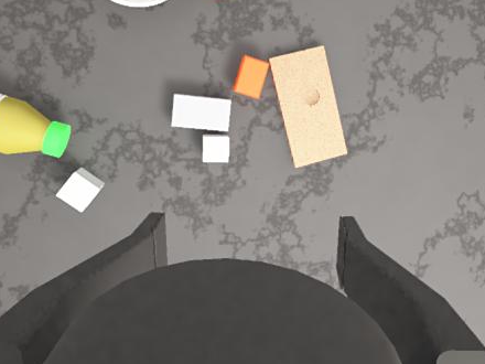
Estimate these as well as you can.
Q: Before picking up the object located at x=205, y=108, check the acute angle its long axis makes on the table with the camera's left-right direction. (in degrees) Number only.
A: 5
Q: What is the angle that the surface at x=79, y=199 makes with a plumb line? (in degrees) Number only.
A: 90
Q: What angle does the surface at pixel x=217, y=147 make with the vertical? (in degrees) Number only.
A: 90
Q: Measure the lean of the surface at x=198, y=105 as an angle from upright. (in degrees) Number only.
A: 90
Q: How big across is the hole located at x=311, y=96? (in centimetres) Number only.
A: 1.7
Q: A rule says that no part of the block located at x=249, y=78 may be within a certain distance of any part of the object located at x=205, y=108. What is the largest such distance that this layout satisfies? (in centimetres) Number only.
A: 0.9
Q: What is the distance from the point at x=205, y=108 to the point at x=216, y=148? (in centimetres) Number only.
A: 4.0
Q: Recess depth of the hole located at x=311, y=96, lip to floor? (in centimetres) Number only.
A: 0.4
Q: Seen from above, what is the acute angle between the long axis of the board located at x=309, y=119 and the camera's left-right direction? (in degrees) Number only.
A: 75
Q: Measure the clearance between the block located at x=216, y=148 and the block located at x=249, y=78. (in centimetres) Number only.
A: 4.5
